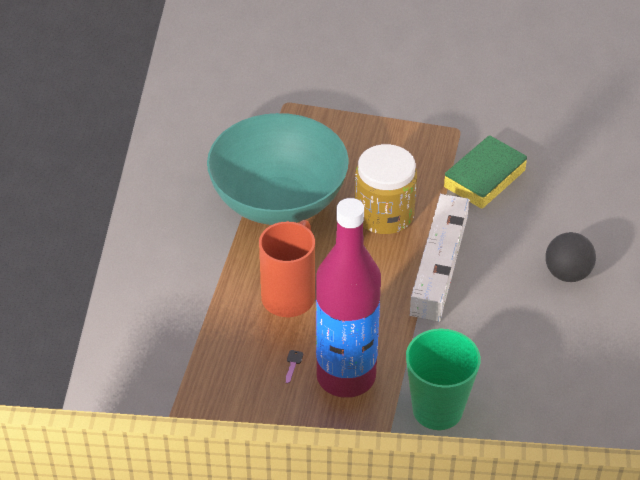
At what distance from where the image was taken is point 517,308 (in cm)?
189.9

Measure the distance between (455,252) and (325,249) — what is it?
181 mm

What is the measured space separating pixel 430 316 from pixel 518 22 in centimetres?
64.4

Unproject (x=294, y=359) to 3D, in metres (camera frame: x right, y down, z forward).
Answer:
(-0.032, 0.152, 1.836)

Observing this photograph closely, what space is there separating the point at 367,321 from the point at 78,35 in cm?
174.2

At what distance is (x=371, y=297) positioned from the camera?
1674 millimetres

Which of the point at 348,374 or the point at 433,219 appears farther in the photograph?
the point at 433,219

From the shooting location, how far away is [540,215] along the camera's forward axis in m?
2.015

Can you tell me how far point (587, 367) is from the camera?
1833 millimetres

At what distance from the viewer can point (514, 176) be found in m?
2.052

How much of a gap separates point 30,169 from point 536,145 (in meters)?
1.233

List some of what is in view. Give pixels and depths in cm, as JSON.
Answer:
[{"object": "box", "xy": [439, 258], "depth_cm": 190.5}, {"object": "mug", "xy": [287, 278], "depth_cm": 183.1}]

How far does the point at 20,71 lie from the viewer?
315.4 cm

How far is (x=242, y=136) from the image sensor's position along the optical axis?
2046 mm

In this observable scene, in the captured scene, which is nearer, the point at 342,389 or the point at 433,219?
the point at 342,389

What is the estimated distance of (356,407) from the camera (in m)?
1.788

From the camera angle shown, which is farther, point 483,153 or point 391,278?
point 483,153

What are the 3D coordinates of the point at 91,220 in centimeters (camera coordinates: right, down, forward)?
(-45.2, -3.9, 284.8)
